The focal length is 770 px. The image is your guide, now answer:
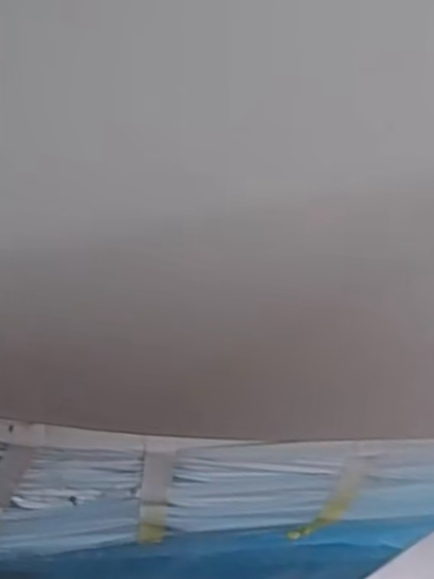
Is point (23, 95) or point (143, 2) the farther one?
point (143, 2)

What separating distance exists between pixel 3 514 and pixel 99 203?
0.17 m

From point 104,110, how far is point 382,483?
0.25m

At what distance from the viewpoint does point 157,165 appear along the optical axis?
434mm

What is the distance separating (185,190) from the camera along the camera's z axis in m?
0.45

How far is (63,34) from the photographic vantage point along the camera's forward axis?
384mm

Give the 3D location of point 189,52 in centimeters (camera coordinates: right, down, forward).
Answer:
(-1.5, -12.7, 43.3)

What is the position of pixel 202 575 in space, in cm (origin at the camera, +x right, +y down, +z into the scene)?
(-1.1, 21.9, 56.8)

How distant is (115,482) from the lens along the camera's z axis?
37.2 centimetres

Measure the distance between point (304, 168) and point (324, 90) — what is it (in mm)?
47

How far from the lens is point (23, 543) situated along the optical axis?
40.0cm

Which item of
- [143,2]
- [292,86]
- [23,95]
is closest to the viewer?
[23,95]

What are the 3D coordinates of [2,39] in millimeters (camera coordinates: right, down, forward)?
(-97, -111, 360)

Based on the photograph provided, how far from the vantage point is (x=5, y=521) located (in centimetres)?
38.2

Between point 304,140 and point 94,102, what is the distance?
141mm

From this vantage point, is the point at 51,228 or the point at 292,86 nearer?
the point at 51,228

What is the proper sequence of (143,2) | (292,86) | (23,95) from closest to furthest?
(23,95) < (143,2) < (292,86)

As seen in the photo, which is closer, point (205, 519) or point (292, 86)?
point (205, 519)

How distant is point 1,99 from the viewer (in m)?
0.37

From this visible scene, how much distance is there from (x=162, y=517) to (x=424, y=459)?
0.469 ft

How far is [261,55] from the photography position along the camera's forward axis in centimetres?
45.8

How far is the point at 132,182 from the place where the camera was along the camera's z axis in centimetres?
42.6

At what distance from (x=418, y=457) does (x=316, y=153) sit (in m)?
0.20
